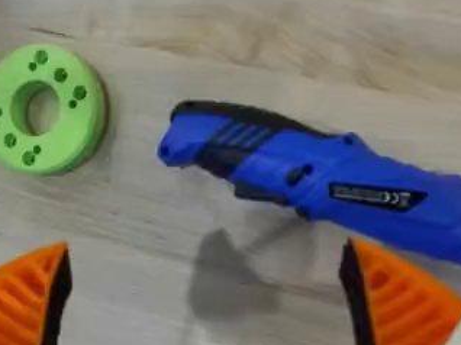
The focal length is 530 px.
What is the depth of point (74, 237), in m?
0.38
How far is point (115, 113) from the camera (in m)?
0.37
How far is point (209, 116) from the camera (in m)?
0.31
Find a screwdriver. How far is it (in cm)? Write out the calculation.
Location: (295, 167)
Opposite edges: (343, 226), (368, 147)
Span in the image = √((368 - 343)² + (226 - 147)²) = 83 px
Real span ≈ 4.4 cm
Depth = focal length · real span / span in the image = 530 · 4.4 / 83 = 28.1 cm
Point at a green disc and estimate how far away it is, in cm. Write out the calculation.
Location: (39, 67)
Opposite edges: (42, 44), (42, 173)
Span in the image = 173 - 44 = 129 px
Real span ≈ 8.7 cm
Depth = focal length · real span / span in the image = 530 · 8.7 / 129 = 35.7 cm
